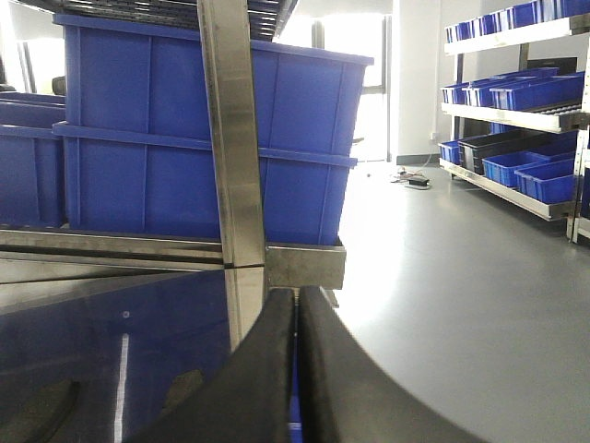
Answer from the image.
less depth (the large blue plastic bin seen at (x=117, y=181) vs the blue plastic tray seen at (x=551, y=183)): The large blue plastic bin
